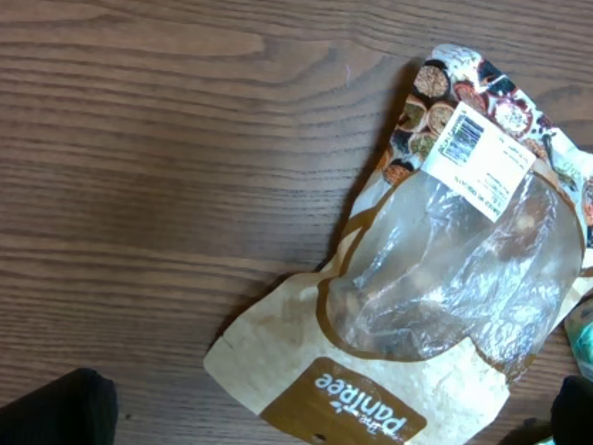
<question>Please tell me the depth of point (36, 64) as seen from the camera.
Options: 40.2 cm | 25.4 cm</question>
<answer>25.4 cm</answer>
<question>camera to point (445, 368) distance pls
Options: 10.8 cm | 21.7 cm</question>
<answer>21.7 cm</answer>
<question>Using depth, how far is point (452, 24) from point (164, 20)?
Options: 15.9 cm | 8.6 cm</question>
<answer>15.9 cm</answer>
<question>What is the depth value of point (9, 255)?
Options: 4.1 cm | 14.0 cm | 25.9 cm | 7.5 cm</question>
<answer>25.9 cm</answer>
